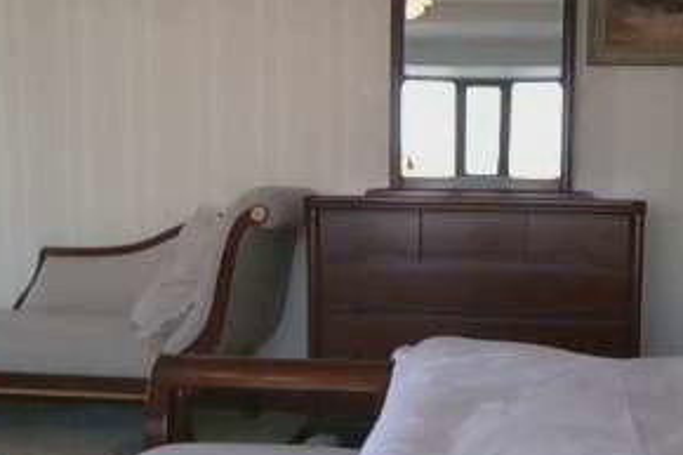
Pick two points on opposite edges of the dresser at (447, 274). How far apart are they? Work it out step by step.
Physical size ≈ 109.9 cm
Edge pixels: (309, 274), (639, 274)
Size in pixels = 639 - 309 = 330 px
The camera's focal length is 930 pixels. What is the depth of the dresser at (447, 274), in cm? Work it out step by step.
Depth = focal length * physical size / size in pixels = 930 * 109.9 / 330 = 309.7 cm
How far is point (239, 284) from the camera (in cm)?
297.7
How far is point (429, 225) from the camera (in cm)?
309.1
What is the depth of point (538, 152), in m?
3.479
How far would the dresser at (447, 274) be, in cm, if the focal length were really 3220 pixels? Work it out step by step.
Depth = focal length * physical size / size in pixels = 3220 * 109.9 / 330 = 1072.4 cm
